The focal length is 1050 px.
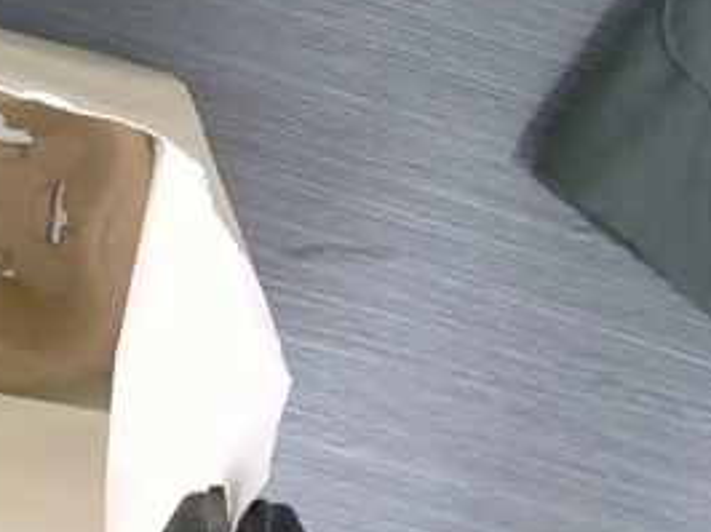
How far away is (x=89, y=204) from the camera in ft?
1.075

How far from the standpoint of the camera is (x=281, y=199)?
370mm

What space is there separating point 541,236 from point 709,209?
5.7cm

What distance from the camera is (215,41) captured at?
1.186 feet

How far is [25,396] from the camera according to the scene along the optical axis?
0.319 meters

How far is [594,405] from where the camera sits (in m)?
0.385

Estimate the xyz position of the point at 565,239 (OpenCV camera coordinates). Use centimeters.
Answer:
(7.2, -0.8, 37.6)

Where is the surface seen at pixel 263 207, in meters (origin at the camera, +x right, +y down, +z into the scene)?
(-0.033, -0.020, 0.370)

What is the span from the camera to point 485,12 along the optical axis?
0.364 m

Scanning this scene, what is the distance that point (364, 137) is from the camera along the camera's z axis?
0.368 m

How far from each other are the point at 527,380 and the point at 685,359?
0.056 m

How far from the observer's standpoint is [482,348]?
1.247ft

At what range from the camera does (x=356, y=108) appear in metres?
0.367

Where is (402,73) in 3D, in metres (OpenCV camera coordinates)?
(0.015, -0.064, 0.366)

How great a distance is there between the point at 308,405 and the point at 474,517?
0.248 feet

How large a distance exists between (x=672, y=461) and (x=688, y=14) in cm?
15.7
